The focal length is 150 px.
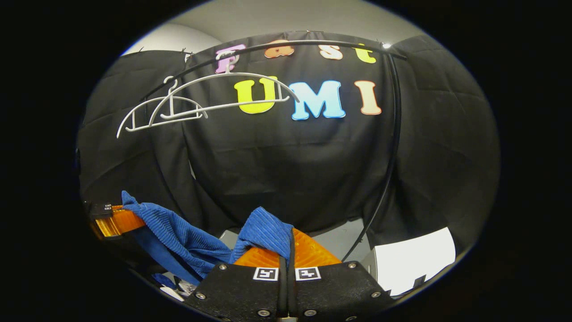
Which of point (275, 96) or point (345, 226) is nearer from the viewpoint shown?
point (275, 96)

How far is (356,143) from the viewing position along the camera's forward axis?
0.911 meters

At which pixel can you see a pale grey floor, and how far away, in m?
(339, 237), 1.120 m

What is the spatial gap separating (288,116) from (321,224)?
1067 millimetres

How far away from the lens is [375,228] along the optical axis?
0.984 metres

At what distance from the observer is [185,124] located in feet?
2.774

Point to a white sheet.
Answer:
[413, 261]

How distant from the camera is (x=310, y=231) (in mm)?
1204

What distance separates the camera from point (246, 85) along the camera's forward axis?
0.857 metres

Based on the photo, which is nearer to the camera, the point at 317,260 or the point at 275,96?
the point at 317,260

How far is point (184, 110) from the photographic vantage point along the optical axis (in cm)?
86.4

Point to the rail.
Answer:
(313, 42)

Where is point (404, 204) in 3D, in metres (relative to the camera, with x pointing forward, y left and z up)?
(0.739, -0.852, -0.330)

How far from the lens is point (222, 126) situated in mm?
889

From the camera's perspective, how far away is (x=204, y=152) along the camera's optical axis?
94.7 centimetres

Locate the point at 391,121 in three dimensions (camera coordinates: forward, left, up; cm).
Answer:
(84.8, -80.5, 37.9)

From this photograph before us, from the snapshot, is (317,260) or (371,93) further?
(371,93)

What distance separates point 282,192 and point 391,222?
0.959 metres

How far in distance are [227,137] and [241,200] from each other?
548 millimetres

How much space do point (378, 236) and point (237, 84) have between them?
183.0cm
